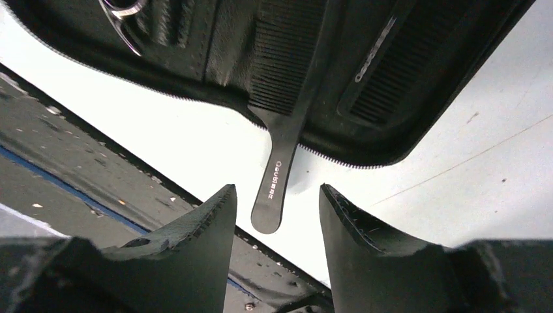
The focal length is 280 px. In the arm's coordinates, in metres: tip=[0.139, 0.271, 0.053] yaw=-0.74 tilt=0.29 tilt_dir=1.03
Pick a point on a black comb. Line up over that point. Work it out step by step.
Black comb: at (277, 176)
Where the gripper would land: (280, 166)
Offset right in the image ≈ -0.001 m
Offset up in the image ≈ -0.008 m
Image right, in the arm's axes = (cos(yaw), sin(yaw)) = (cos(-0.74), sin(-0.74)) = (0.738, -0.674)
Image up, in the arm's axes = (-sin(yaw), cos(yaw)) = (0.674, 0.738)
Move = offset right × image right + offset up × image up = -0.001 × (0.738, -0.674) + (-0.008) × (0.674, 0.738) = (-0.006, -0.005) m
New position = tip + move = (0.139, 0.271) + (-0.006, -0.005) = (0.133, 0.266) m
Length of the move = √((-0.006)² + (-0.005)²) = 0.008 m
Already lined up (within 0.02 m)? 0.008 < 0.02, so yes
